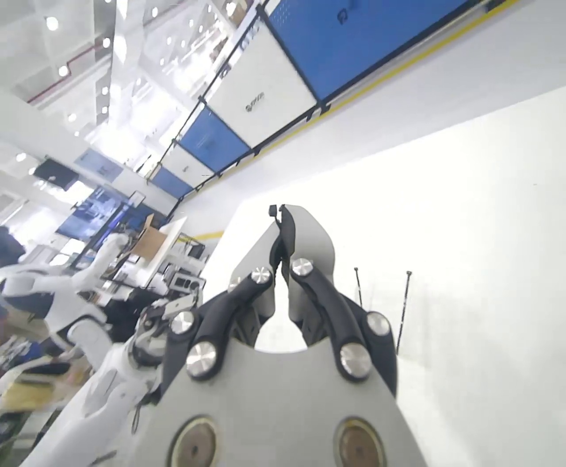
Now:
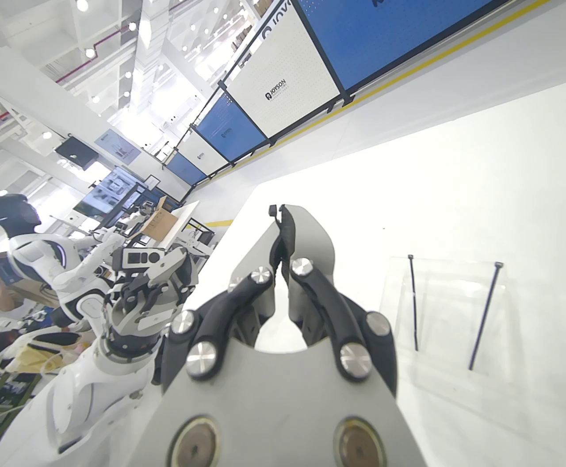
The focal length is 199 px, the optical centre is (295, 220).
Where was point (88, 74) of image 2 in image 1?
[62, 92]
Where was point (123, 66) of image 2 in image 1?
[99, 83]
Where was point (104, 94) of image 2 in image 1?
[80, 111]
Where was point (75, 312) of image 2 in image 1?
[66, 340]
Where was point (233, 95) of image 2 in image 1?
[213, 109]
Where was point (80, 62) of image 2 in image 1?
[53, 81]
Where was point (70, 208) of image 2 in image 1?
[51, 231]
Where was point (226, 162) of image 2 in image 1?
[212, 173]
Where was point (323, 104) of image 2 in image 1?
[302, 113]
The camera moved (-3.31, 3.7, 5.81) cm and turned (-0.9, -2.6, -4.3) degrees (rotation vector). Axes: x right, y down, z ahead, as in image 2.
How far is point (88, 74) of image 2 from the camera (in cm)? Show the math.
Same point in image 1: (62, 92)
Lens distortion: small
Without the rotation = (62, 92) rotated by (0.9, 2.6, 4.3) degrees = (90, 78)
Disparity in y = 78 - 74 = 4 px, too small to triangulate
Depth by eye ≈ 367.2 cm
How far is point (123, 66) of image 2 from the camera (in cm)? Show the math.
Same point in image 1: (99, 83)
Lens distortion: small
Without the rotation = (99, 83) rotated by (0.9, 2.6, 4.3) degrees = (124, 70)
Disparity in y = 70 - 66 = 4 px, too small to triangulate
Depth by eye ≈ 419.5 cm
